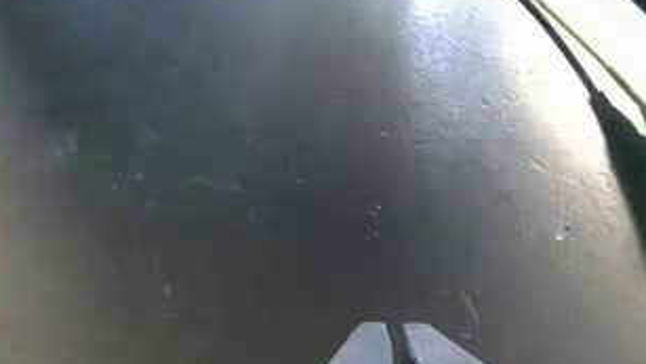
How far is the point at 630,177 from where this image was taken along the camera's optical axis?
0.311 meters

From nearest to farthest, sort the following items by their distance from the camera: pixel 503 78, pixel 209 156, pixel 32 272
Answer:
pixel 32 272, pixel 209 156, pixel 503 78

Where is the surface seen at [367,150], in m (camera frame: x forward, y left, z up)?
(0.304, -0.020, 0.013)

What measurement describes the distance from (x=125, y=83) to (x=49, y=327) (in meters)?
0.121

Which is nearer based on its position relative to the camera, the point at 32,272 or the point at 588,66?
the point at 32,272

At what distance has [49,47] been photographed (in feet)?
1.053

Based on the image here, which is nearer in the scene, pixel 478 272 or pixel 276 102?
pixel 478 272

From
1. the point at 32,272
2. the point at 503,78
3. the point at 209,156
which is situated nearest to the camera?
the point at 32,272

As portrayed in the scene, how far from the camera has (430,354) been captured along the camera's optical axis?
9.0 cm

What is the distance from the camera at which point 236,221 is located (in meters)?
0.273

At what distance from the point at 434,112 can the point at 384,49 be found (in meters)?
0.046

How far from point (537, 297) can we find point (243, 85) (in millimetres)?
160

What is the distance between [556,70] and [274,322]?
0.668 feet

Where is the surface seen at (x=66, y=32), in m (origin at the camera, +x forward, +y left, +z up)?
(0.329, 0.119, 0.069)

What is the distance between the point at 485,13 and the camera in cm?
37.4

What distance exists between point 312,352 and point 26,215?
0.398ft

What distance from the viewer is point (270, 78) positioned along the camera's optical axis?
325 mm

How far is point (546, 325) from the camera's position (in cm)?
25.9

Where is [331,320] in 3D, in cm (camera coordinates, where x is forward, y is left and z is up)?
(25.0, -0.3, -5.1)

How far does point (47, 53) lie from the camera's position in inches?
12.56

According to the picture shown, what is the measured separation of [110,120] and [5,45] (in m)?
0.067

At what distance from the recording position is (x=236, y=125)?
30.4 cm

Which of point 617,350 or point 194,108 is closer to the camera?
point 617,350
